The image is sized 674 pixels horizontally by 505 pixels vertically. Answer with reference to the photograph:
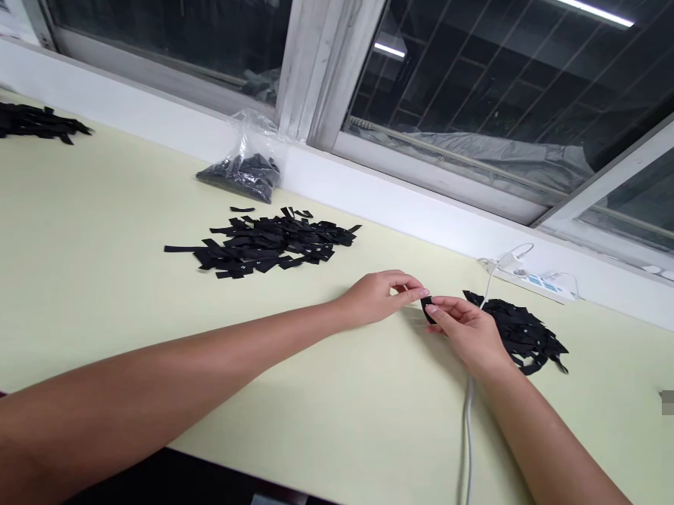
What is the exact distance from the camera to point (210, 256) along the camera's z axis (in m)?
0.387

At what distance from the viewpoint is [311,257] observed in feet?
1.464

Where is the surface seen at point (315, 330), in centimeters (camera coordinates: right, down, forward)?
(-2.2, 10.8, 25.5)

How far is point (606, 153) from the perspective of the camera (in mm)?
776

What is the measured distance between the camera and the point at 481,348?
0.869 ft

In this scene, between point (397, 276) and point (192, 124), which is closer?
point (397, 276)

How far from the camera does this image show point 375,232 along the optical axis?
1.950 ft

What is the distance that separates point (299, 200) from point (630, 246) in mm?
910

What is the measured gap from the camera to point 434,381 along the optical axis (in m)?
0.286

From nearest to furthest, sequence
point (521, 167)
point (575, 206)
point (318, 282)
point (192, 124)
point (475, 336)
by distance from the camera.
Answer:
1. point (475, 336)
2. point (318, 282)
3. point (575, 206)
4. point (192, 124)
5. point (521, 167)

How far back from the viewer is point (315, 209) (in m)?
0.620

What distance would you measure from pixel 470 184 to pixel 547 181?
316 millimetres

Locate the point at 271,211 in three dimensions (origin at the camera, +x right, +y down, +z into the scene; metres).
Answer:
(-0.141, -0.118, 0.552)

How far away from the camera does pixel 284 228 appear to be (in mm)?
456

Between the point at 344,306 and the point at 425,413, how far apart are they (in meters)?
0.176

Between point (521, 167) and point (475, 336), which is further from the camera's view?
point (521, 167)

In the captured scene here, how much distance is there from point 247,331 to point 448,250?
559 millimetres

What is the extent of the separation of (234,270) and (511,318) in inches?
18.85

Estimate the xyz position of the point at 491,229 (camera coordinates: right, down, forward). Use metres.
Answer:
(0.409, -0.081, 0.596)

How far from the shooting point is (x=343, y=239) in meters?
0.528

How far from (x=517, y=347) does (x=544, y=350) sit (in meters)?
0.062

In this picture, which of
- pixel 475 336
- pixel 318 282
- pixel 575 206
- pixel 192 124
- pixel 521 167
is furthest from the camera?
pixel 521 167

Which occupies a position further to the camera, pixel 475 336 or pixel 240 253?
pixel 240 253
